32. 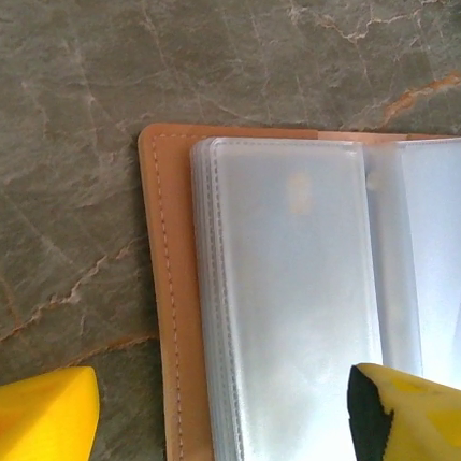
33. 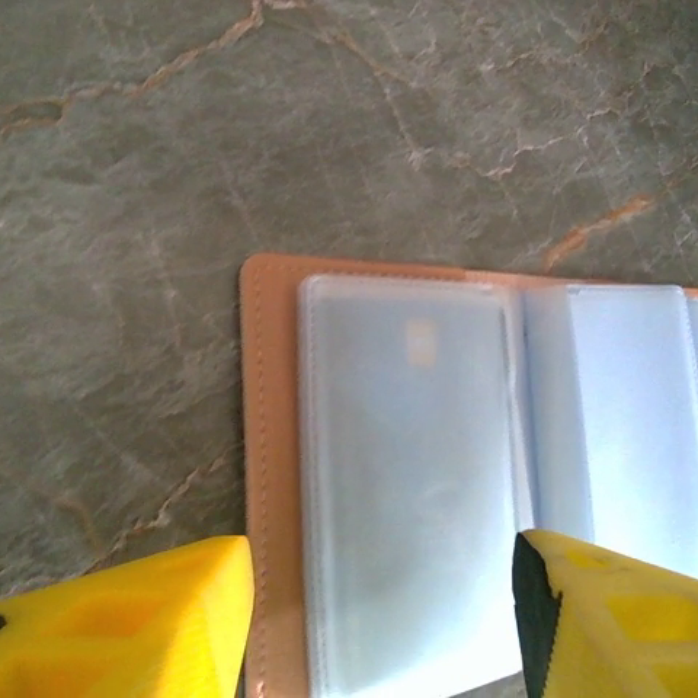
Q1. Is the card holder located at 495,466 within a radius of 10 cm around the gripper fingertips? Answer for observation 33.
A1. Yes.

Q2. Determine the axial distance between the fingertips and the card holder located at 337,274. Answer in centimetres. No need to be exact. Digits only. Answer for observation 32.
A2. 4

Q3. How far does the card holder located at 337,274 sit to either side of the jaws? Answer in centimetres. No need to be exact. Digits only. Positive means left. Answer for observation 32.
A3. -3

